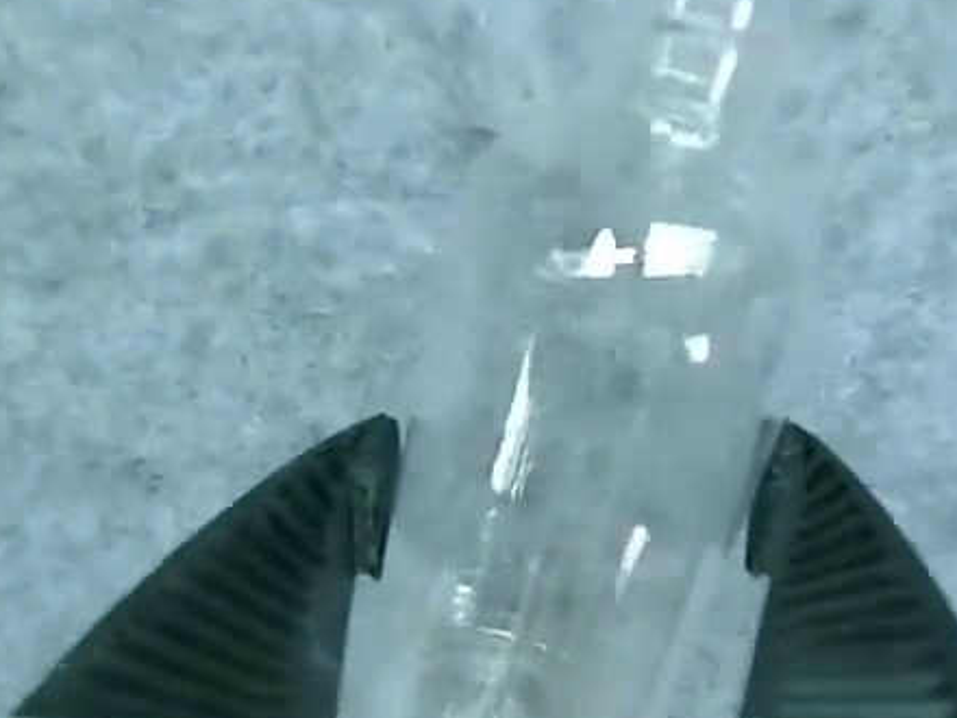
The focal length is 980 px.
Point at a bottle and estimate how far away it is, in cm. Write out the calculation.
Location: (610, 318)
Edge pixels: (428, 340), (762, 413)
Apparent span = sqrt((762 - 428)^2 + (413 - 340)^2) = 342 px
True span: about 5.0 cm
Depth = focal length * true span / apparent span = 980 * 5.0 / 342 = 14.3 cm
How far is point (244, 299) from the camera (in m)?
0.143
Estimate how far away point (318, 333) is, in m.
0.145
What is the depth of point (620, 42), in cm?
12.9
